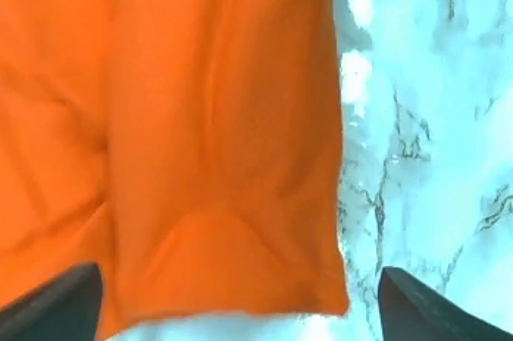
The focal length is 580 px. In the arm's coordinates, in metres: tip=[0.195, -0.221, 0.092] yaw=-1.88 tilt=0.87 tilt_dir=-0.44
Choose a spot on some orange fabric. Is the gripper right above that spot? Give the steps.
Orange fabric: at (124, 47)
Going straight down, the gripper lands at: (224, 261)
Offset right in the picture ≈ -0.033 m
Offset up in the picture ≈ 0.071 m
Picture right, in the arm's axes = (cos(yaw), sin(yaw)) = (cos(-1.88), sin(-1.88)) = (-0.304, -0.953)
Picture up, in the arm's axes = (-sin(yaw), cos(yaw)) = (0.953, -0.304)
Move = offset right * picture right + offset up * picture up = -0.033 * (-0.304, -0.953) + 0.071 * (0.953, -0.304) = (0.078, 0.010) m
Goal = tip + move = (0.195, -0.221) + (0.078, 0.010) = (0.273, -0.211) m
Length of the move = sqrt(0.078^2 + 0.010^2) = 0.079 m
Lined up (within 0.02 m)? 0.079 >= 0.02, so no
